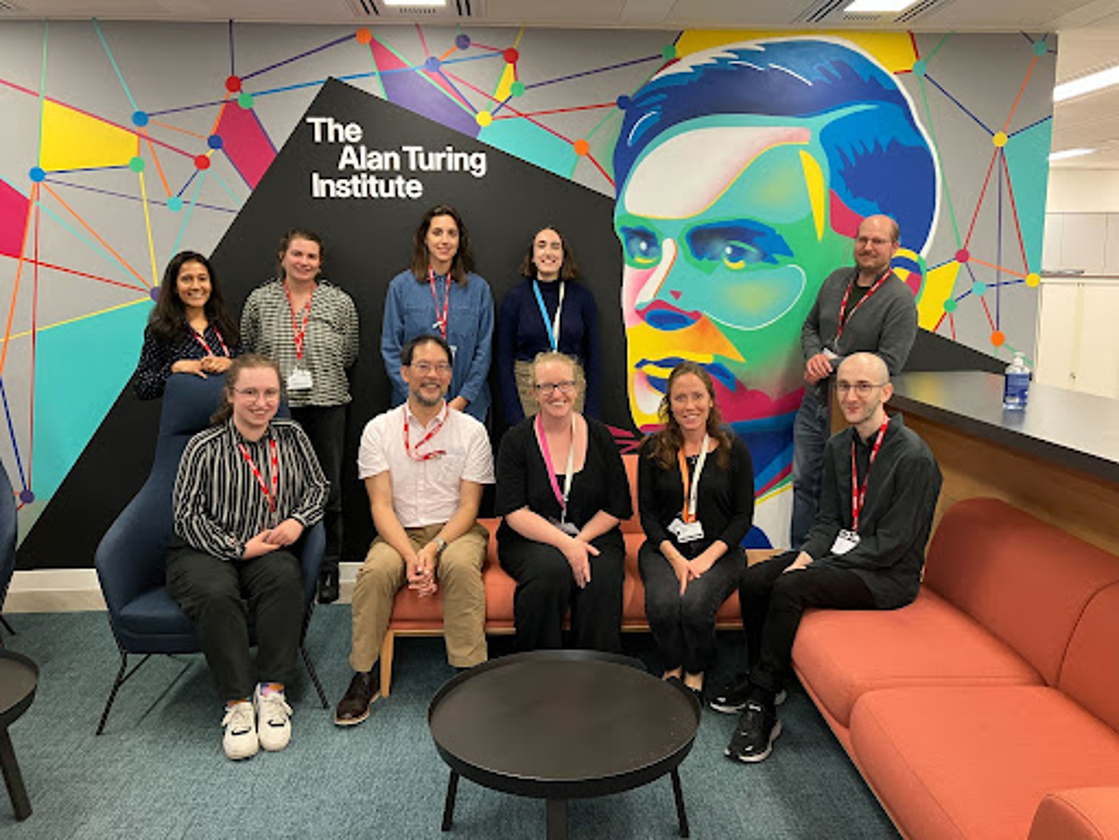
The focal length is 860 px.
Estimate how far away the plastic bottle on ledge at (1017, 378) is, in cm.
305.4
